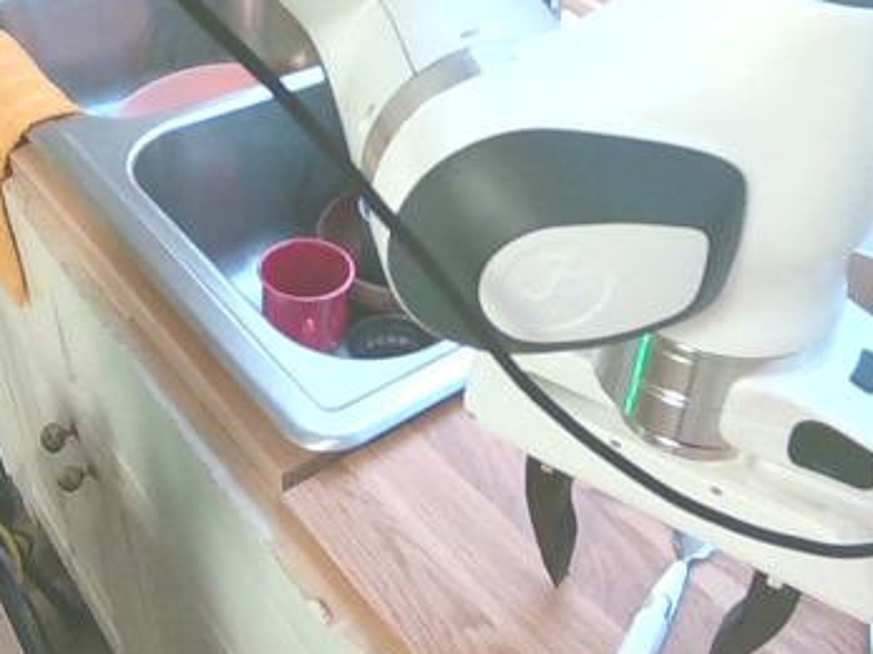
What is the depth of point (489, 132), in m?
0.29
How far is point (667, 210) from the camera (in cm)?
28.7
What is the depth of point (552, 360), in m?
0.43
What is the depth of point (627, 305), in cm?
30.4
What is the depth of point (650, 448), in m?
0.42
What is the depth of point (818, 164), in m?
0.30
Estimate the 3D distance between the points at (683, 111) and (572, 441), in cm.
20.2
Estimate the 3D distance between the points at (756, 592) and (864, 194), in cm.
20.6
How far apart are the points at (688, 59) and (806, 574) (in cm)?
23.3
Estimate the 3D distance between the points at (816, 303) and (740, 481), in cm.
9.8
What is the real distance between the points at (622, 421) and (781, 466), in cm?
7.1
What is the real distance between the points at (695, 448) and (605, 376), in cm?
4.5
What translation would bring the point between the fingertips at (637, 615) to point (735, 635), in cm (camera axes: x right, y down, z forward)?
2.8, -1.2, -5.3
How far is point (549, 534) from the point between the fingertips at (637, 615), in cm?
6.2
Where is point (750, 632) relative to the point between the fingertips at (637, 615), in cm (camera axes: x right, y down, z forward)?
3.2, -1.6, -6.0
